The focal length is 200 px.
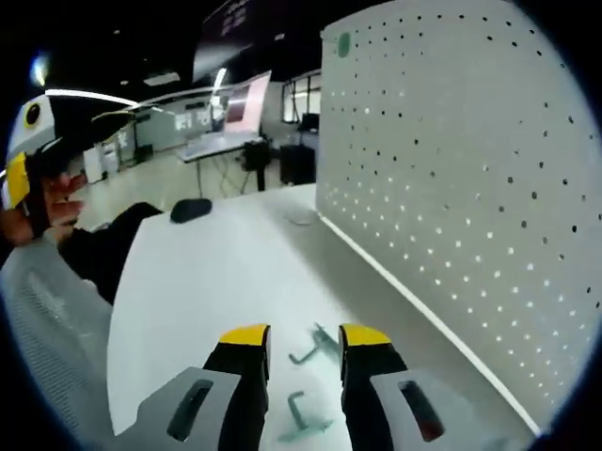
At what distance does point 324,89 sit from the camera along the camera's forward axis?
260mm

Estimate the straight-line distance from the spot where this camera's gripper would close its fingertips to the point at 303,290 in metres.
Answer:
0.107

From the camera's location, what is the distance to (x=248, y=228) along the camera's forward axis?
13.58 inches

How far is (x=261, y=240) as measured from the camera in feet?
1.046

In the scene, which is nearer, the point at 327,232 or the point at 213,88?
the point at 327,232

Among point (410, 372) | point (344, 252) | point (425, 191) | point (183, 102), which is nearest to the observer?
point (410, 372)

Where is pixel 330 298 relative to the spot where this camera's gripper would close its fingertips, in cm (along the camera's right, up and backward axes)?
(2.0, -2.3, -9.6)

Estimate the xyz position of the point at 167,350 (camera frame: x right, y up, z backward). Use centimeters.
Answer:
(-14.2, -12.4, -14.3)

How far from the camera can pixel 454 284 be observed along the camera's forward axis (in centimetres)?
15.5

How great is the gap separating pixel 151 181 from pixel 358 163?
4.501 m

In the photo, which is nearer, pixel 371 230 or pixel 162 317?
pixel 162 317

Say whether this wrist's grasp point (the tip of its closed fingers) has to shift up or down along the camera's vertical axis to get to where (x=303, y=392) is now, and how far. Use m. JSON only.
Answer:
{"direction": "down", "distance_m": 0.082}

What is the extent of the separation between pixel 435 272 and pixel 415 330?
0.068m

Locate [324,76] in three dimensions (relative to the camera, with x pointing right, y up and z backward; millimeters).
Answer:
(34, 251, -247)

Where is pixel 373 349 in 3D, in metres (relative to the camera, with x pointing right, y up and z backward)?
(0.032, -0.053, -0.075)

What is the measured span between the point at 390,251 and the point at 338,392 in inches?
6.92

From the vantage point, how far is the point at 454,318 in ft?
0.509

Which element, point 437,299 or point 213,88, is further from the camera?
point 213,88

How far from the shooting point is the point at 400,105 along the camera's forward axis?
0.162m

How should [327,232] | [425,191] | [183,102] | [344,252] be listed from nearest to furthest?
[425,191] < [344,252] < [327,232] < [183,102]

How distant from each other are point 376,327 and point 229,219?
1.046 ft

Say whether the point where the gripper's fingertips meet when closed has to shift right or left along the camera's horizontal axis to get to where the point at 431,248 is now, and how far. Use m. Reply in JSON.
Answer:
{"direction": "right", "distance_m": 0.122}

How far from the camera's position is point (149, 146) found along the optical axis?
3707 mm

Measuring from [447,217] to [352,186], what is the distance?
0.147 meters

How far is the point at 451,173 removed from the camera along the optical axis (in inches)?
5.44

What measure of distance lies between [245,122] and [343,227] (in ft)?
1.811

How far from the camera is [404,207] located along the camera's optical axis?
0.201m
